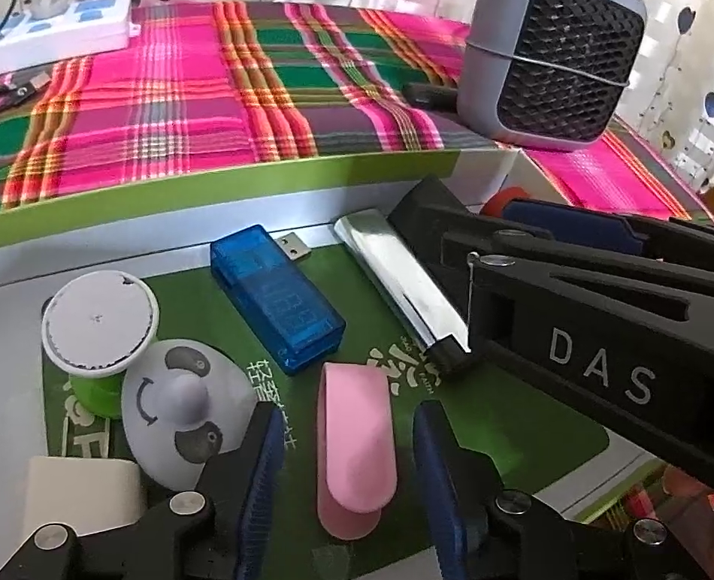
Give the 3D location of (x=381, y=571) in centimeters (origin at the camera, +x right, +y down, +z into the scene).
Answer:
(0.7, 7.8, 11.2)

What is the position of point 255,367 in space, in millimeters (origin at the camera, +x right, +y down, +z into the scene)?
(-32, 25, 144)

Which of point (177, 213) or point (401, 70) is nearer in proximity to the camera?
point (177, 213)

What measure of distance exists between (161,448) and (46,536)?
0.144 ft

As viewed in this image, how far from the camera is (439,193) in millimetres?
178

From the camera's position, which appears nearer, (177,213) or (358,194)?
(177,213)

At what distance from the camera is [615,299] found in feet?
0.233

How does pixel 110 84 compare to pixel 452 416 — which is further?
pixel 110 84

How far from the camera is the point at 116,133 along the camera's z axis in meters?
0.206

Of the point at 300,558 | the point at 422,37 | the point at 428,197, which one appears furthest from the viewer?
the point at 422,37

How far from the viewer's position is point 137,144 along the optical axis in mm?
201

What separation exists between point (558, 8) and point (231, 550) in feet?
0.891

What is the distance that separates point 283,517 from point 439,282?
10.0 cm

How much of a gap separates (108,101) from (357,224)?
0.173m

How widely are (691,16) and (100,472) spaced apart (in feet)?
2.509

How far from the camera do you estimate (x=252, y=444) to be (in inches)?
3.78

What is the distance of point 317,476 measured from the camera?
0.414 ft

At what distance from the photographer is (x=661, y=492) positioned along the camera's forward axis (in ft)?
0.469

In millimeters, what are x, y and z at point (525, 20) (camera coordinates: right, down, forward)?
(90, -142, 204)

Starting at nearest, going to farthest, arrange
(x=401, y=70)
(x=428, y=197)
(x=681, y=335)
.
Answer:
(x=681, y=335) → (x=428, y=197) → (x=401, y=70)

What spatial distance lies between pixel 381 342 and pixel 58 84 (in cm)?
26.3

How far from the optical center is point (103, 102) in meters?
0.225

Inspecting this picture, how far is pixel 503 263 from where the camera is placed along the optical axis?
0.285 ft
